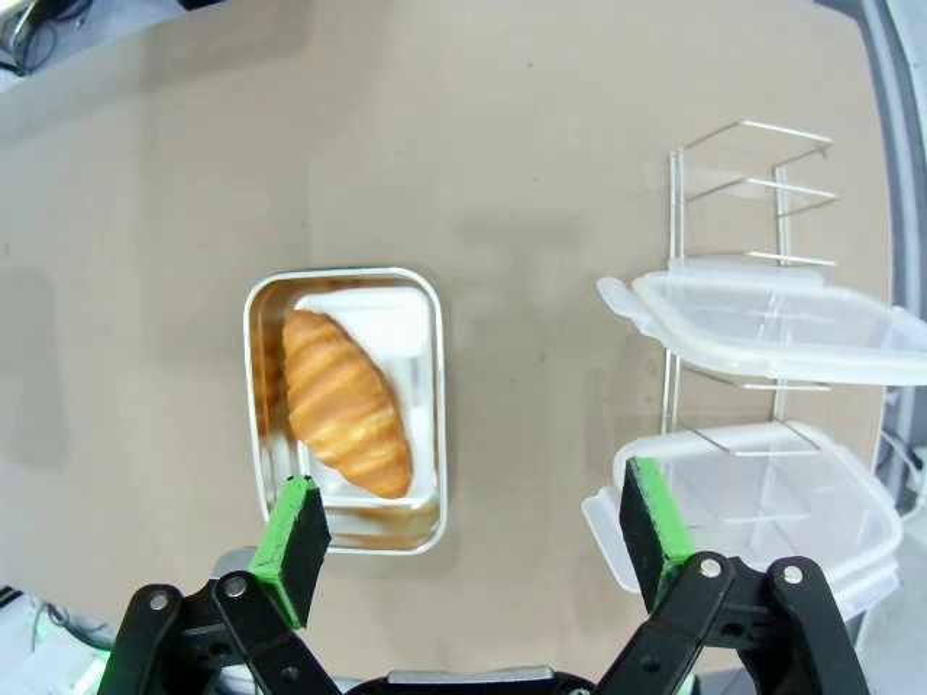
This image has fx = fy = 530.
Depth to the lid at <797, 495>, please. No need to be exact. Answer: That's 28 centimeters.
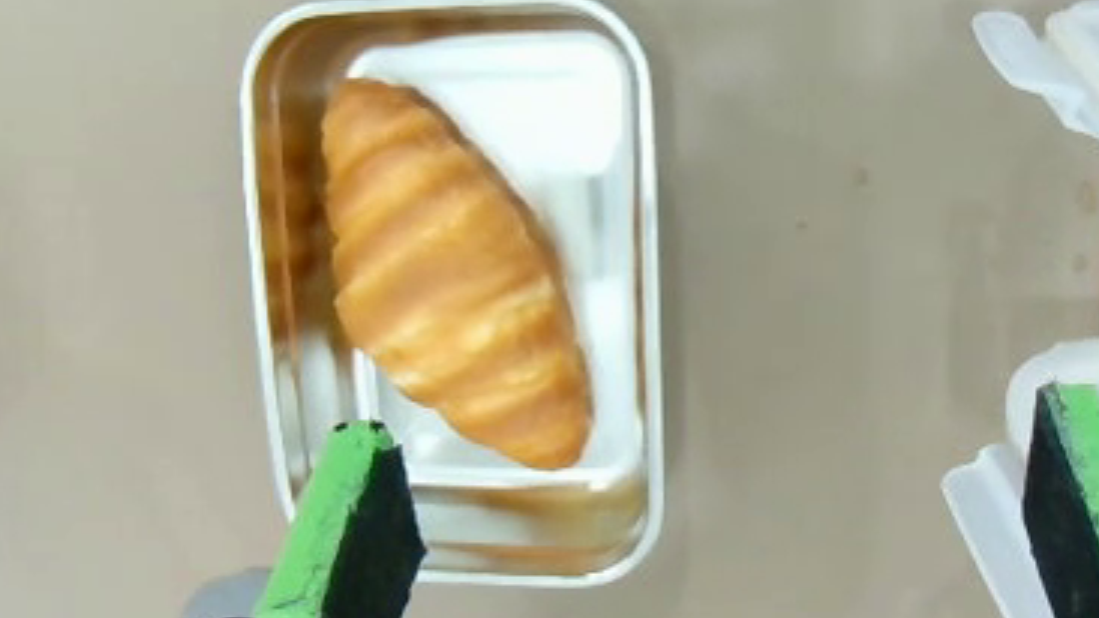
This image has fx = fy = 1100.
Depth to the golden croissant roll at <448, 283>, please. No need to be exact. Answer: That's 33 centimeters.
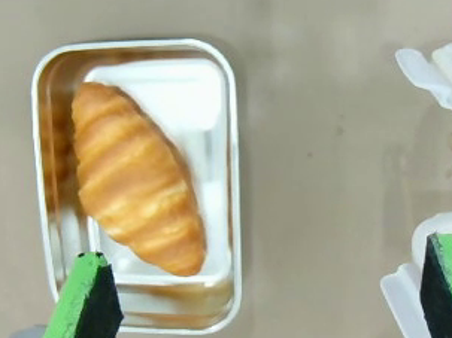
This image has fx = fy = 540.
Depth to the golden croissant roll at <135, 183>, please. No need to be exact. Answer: That's 33 centimeters.
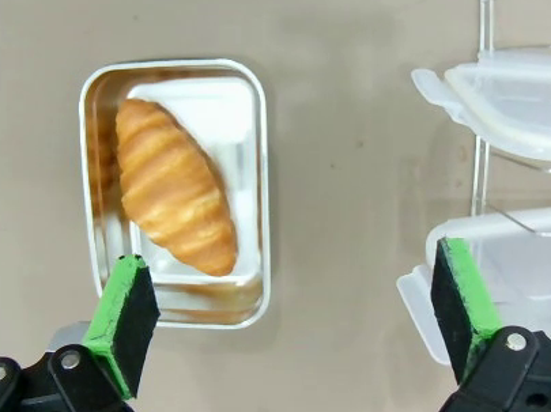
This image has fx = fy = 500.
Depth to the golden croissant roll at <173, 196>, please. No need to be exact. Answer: That's 33 centimeters.
